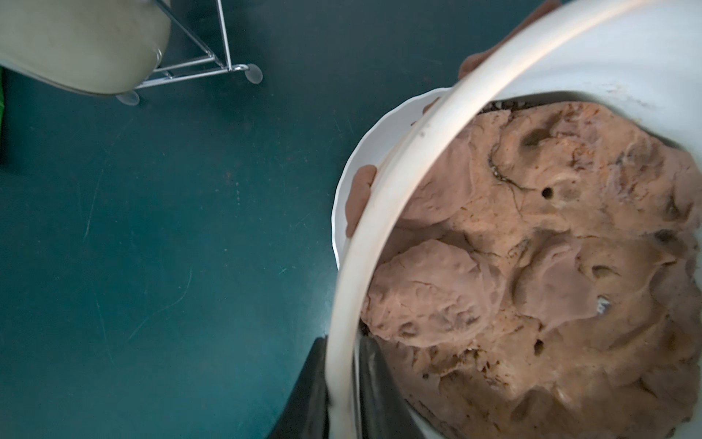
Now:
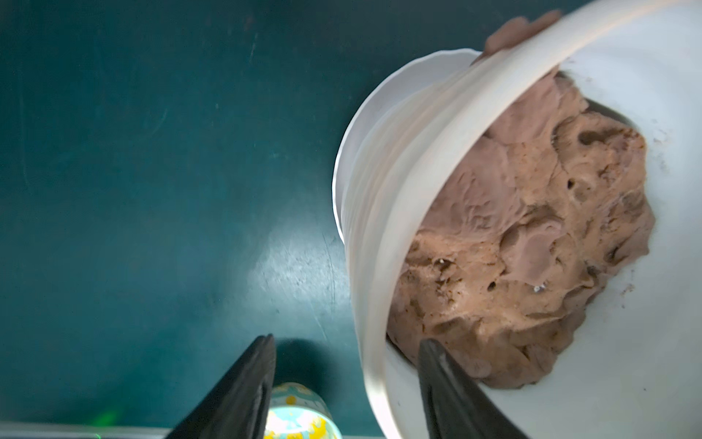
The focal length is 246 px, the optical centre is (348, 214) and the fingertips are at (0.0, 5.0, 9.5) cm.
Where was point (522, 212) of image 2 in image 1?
[506, 270]
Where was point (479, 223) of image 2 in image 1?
[466, 318]
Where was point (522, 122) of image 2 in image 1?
[444, 194]
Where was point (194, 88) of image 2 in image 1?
[205, 243]
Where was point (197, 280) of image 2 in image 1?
[256, 403]
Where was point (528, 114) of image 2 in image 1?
[445, 184]
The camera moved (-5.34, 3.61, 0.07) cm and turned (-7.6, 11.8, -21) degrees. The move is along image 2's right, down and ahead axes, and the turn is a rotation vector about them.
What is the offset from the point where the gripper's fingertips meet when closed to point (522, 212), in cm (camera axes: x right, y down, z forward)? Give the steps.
Match in image 1: (506, 270)
Lens distortion: small
Without the rotation = (506, 270) rotated by (7.6, -11.8, 21) degrees = (419, 271)
Shift in x = 419 − 522 = -103 px
Pixels from centre = 419 − 348 = 71 px
Depth = (focal length × move right − pixels from centre × move ahead) / shift = (246 × (-5.34) − 71 × 0.07) / (-103) = (-1313.64 − 4.97) / (-103) = -1318.61 / (-103) = 12.8 cm
Right of the camera = (x − centre x) × depth / focal length = (522 − 348) × 12.8 / 246 = 9.1 cm
Down from the camera = (y − centre y) × depth / focal length = (212 − 214) × 12.8 / 246 = -0.1 cm
Offset = (right, down, depth) − fingertips = (9.1, -0.1, 12.8) − (0.0, 5.0, 9.5) = (9.1, -5.1, 3.3) cm
Between the fingers? no
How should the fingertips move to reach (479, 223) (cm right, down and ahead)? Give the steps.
Match in image 1: (466, 318)
Lens distortion: small
Without the rotation = (466, 318) rotated by (7.6, -11.8, 21) degrees = (372, 300)
Shift in x = 372 − 479 = -107 px
Pixels from centre = 372 − 348 = 24 px
Depth = (focal length × move right − pixels from centre × move ahead) / shift = (246 × (-5.34) − 24 × 0.07) / (-107) = (-1313.64 − 1.68) / (-107) = -1315.32 / (-107) = 12.3 cm
Right of the camera = (x − centre x) × depth / focal length = (479 − 348) × 12.3 / 246 = 6.6 cm
Down from the camera = (y − centre y) × depth / focal length = (223 − 214) × 12.3 / 246 = 0.5 cm
Offset = (right, down, depth) − fingertips = (6.6, 0.5, 12.3) − (0.0, 5.0, 9.5) = (6.6, -4.5, 2.8) cm
Between the fingers? no
